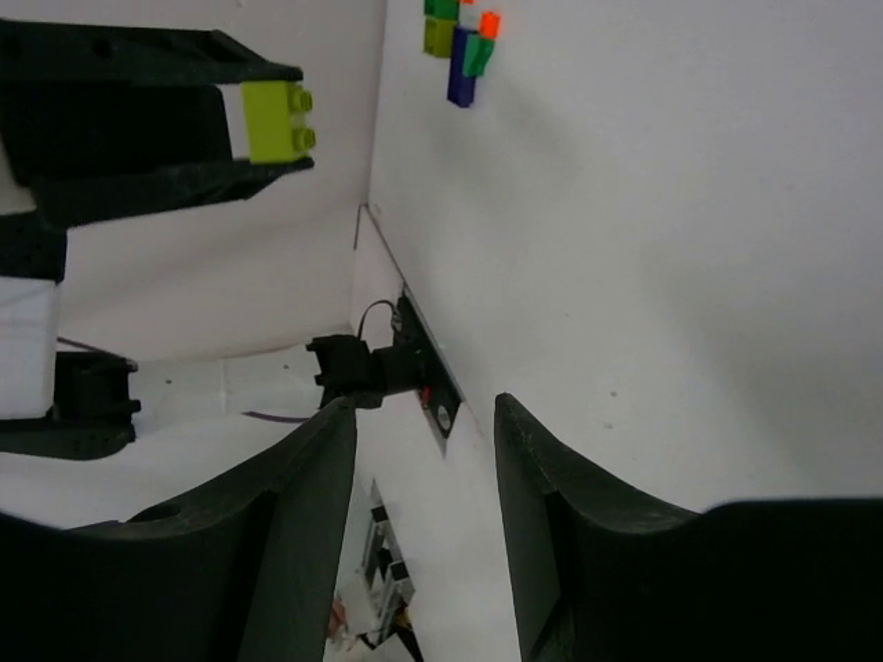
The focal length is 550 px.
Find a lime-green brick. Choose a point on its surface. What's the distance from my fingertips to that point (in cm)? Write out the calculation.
Where the fingertips would meet: at (425, 405), depth ≈ 14.9 cm
Lime-green brick: at (278, 104), depth ≈ 22.6 cm
Ahead = object depth - fingertip depth = 22.6 - 14.9 = 7.7 cm
Right of the fingertips ≈ -6.4 cm
Down from the fingertips ≈ -11.6 cm
Total distance = √(ahead² + right² + down²) = √(7.7² + (-6.4)² + (-11.6)²) = 15.3 cm
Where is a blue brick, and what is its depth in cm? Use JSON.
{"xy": [461, 86], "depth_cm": 47.8}
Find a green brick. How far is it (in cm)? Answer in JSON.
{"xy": [479, 48], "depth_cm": 44.1}
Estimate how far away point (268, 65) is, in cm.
22.9
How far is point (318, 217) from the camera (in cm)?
84.2
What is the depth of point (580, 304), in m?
0.39
